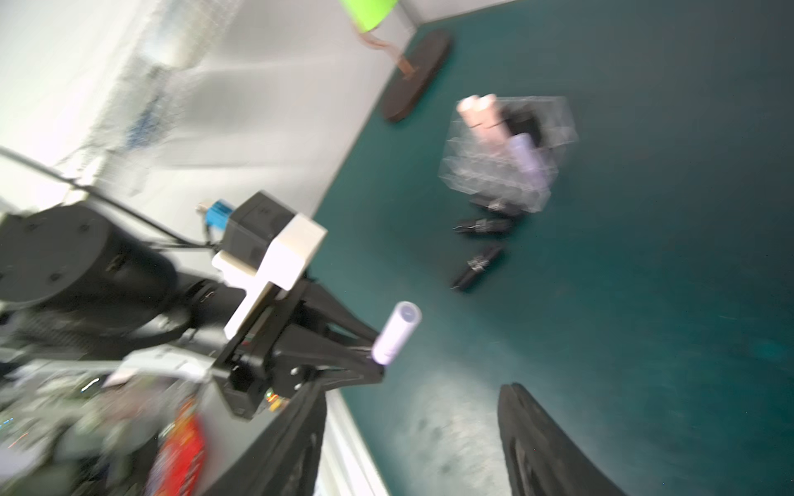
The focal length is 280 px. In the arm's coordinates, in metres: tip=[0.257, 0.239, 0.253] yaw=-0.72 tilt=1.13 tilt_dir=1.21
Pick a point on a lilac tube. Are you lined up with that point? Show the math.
Lilac tube: at (403, 321)
Going straight down, the gripper lands at: (563, 417)
Offset right in the image ≈ -0.047 m
Offset up in the image ≈ 0.048 m
Image right, in the arm's axes = (cos(yaw), sin(yaw)) = (cos(-0.72), sin(-0.72)) = (0.752, -0.659)
Image up, in the arm's axes = (-sin(yaw), cos(yaw)) = (0.659, 0.752)
Move = offset right · image right + offset up · image up = -0.047 · (0.752, -0.659) + 0.048 · (0.659, 0.752) = (-0.004, 0.067) m
Target = tip + move = (0.257, 0.239) + (-0.004, 0.067) = (0.253, 0.306) m
Length of the move = √((-0.004)² + 0.067²) = 0.067 m
Lined up (within 0.02 m)? 0.067 ≥ 0.02, so no
